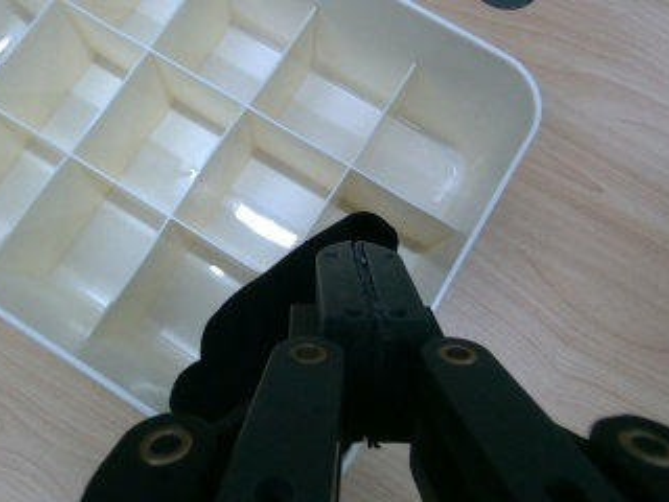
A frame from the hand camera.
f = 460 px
Depth-wise, of the spot at pixel [270, 220] and the tray near [500, 95], the nearer is the tray near [500, 95].
The camera is separated from the spot at pixel [74, 339] by 7 inches.
Out of the spot at pixel [5, 329] and the spot at pixel [523, 113], closest to the camera is the spot at pixel [523, 113].
From the viewpoint of this photo, the spot at pixel [93, 287] is 9 inches away.
The estimated distance from the spot at pixel [74, 339] to the spot at pixel [523, 113] is 8 inches.
